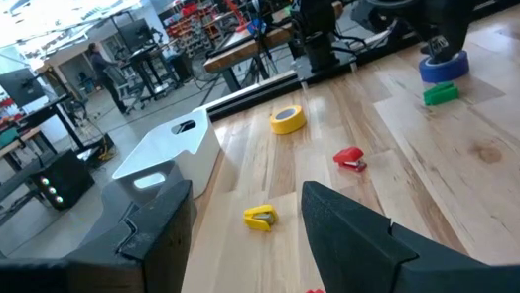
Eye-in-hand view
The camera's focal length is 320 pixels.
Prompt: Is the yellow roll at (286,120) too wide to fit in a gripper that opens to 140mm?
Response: no

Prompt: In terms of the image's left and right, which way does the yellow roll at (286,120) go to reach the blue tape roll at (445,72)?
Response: right

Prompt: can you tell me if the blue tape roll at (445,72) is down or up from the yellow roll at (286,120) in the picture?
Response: up

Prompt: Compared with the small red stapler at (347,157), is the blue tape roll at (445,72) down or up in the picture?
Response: up

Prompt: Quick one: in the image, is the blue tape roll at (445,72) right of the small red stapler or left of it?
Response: right

